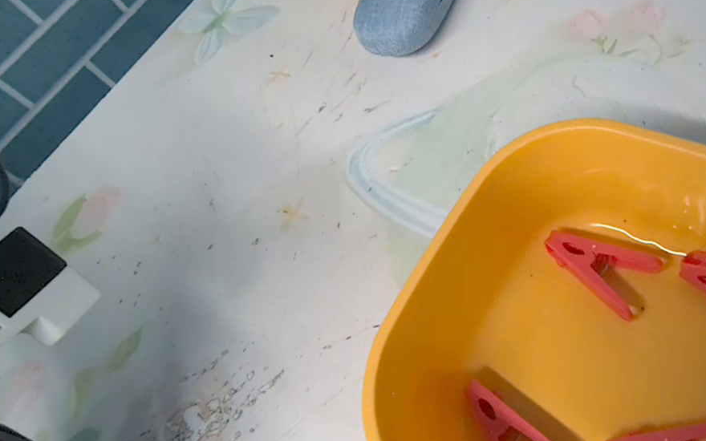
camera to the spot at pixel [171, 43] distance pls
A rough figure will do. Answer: About 22 inches
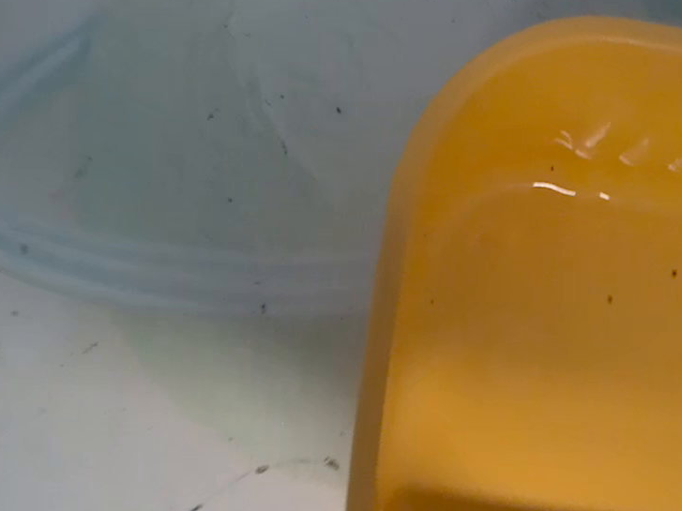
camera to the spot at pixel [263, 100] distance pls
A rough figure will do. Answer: About 8 inches
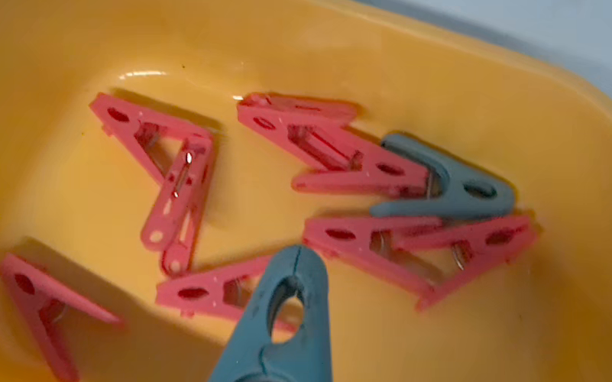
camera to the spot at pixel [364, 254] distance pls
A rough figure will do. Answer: About 8 inches
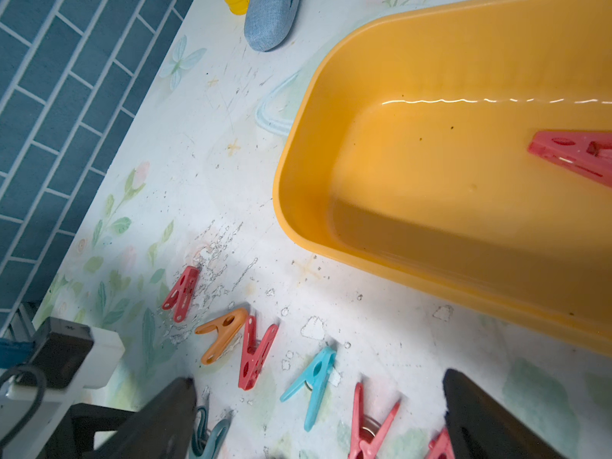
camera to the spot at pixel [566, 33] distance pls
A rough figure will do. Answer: About 6 inches
